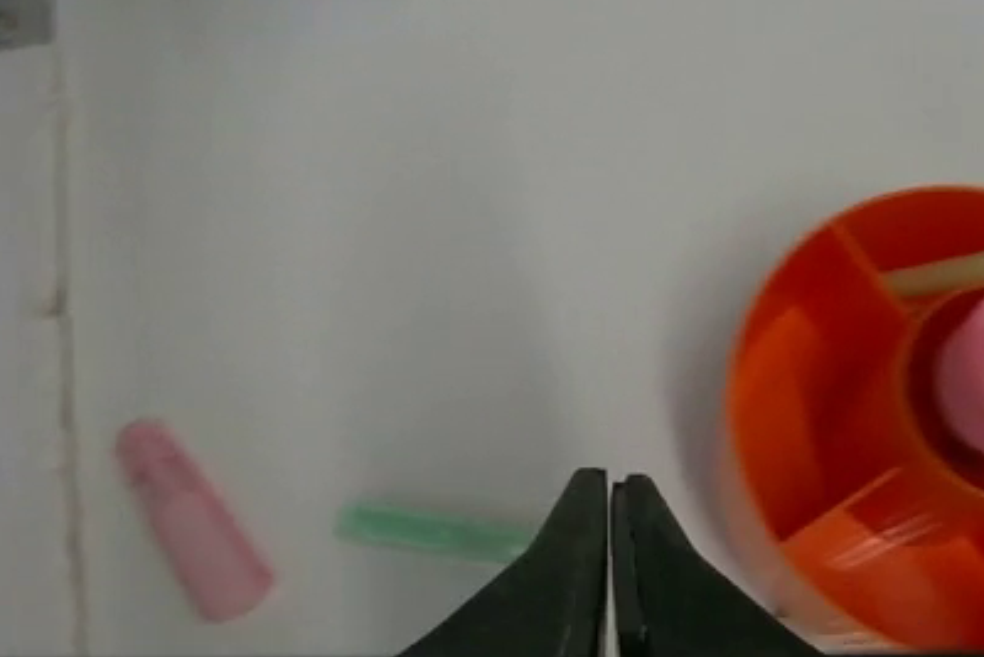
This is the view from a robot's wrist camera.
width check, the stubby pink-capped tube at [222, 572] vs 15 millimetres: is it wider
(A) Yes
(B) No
A
